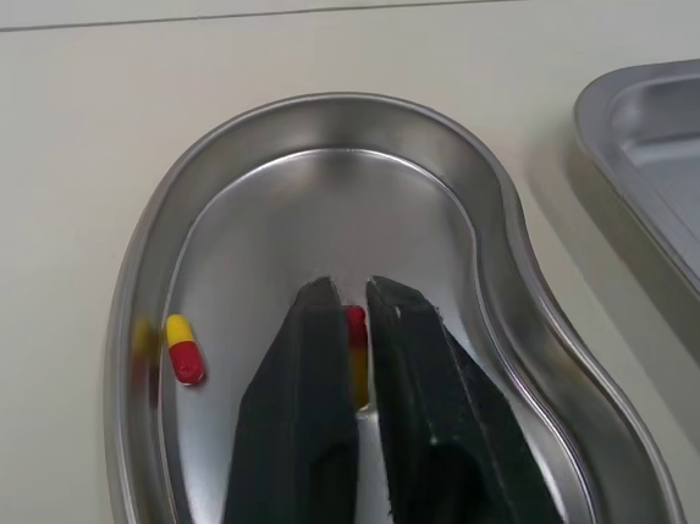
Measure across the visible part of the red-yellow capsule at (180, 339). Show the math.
Real size ~ 2.0 cm
Edge pixels: (173, 314), (193, 383)
Apparent size = sqrt((193 - 173)**2 + (383 - 314)**2) = 72 px
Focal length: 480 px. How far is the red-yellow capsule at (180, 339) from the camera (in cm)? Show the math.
Distance = focal length * real size / apparent size = 480 * 2.0 / 72 = 13.3 cm
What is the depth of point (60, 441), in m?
0.119
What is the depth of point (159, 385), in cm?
12.8
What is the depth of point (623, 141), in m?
0.186
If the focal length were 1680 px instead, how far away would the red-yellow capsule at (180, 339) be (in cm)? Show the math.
Distance = focal length * real size / apparent size = 1680 * 2.0 / 72 = 46.7 cm
